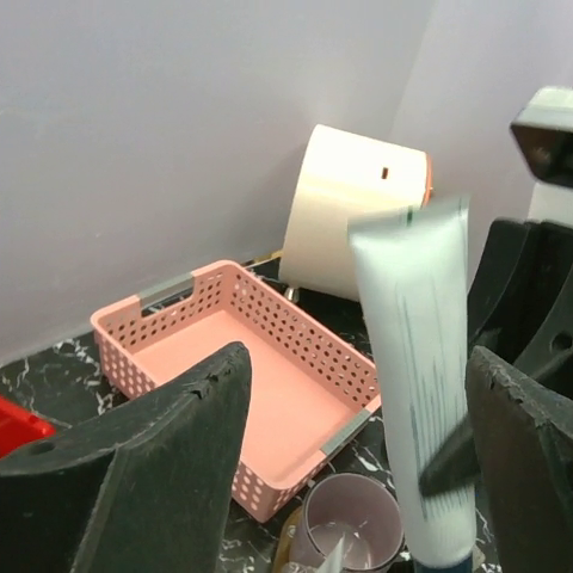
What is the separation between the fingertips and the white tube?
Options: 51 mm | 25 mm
51 mm
